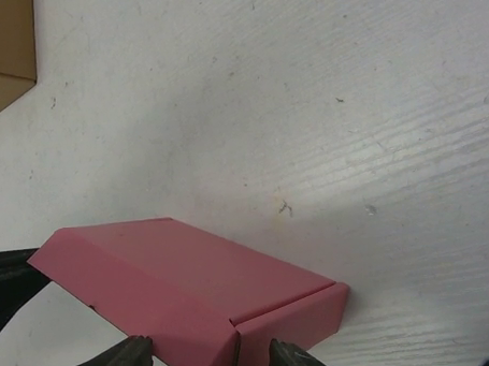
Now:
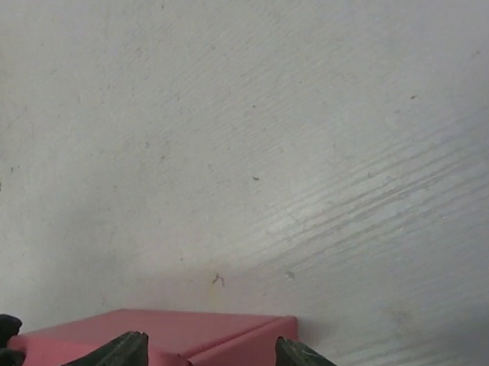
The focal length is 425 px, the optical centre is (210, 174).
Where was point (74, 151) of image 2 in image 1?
[133, 66]
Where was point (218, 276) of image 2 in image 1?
[286, 205]
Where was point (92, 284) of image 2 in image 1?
[147, 205]
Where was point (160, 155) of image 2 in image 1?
[229, 71]
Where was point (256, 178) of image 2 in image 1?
[340, 100]
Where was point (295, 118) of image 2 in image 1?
[396, 31]
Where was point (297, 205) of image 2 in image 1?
[387, 132]
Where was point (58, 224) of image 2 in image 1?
[113, 143]
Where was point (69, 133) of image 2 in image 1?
[127, 46]
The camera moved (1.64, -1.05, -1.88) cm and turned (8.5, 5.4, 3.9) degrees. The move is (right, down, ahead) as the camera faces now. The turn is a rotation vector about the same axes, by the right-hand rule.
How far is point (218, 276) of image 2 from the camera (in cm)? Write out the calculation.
In image 1: (286, 205)
Lens distortion: small
Corrected for the turn = (286, 205) rotated by (-8.5, -5.4, -3.9) degrees = (250, 265)
Parallax in x = 250 - 218 = 32 px
Pixels from centre = 250 - 210 = 40 px
Depth = (focal length * move right - pixels from centre * move ahead) / parallax = (425 * 1.64 - 40 * (-1.88)) / 32 = (697 - (-75.2)) / 32 = 772.2 / 32 = 24.1 cm
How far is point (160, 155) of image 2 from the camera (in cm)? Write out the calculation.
In image 1: (229, 71)
Lens distortion: small
Corrected for the turn = (229, 71) rotated by (-8.5, -5.4, -3.9) degrees = (184, 136)
Parallax in x = 184 - 160 = 24 px
Pixels from centre = 184 - 210 = -26 px
Depth = (focal length * move right - pixels from centre * move ahead) / parallax = (425 * 1.64 - (-26) * (-1.88)) / 24 = (697 - 48.88) / 24 = 648.12 / 24 = 27.0 cm
